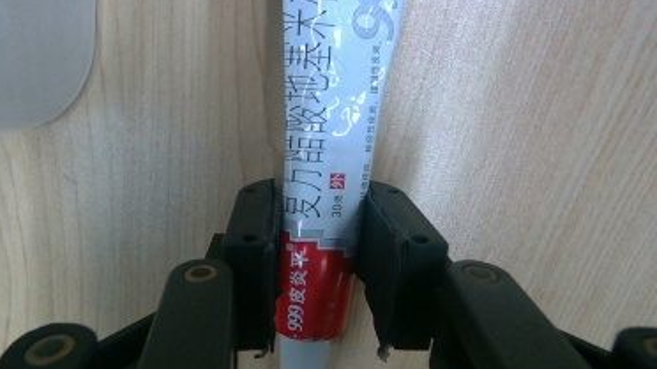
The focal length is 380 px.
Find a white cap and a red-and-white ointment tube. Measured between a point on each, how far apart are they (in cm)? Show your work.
White cap: at (304, 355), depth ≈ 9.0 cm
Red-and-white ointment tube: at (341, 27), depth ≈ 7.0 cm
Offset in the image plane ≈ 6.9 cm
Depth offset = 9.0 − 7.0 = 2.0 cm
Total distance = √(offset in the image plane² + depth offset²) = √(6.9² + 2.0²) = 7.2 cm
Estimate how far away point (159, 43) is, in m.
0.098
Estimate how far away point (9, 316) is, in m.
0.131
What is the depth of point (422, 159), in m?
0.103
